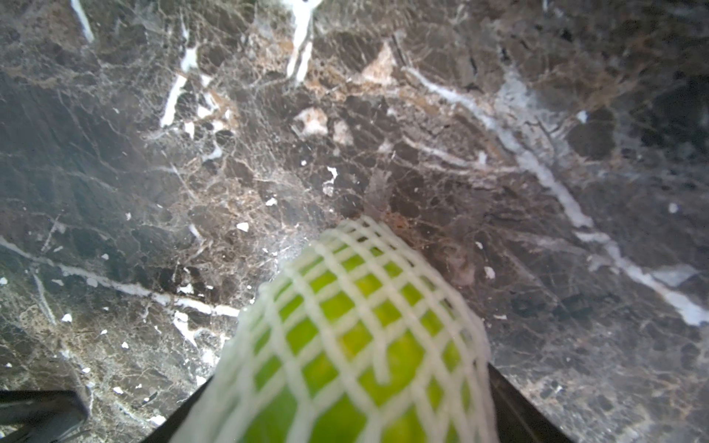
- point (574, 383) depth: 10.9 centimetres.
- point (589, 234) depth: 9.9 centimetres.
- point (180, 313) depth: 14.3 centimetres.
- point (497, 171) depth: 10.2 centimetres.
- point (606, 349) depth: 10.5 centimetres.
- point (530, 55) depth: 9.4 centimetres.
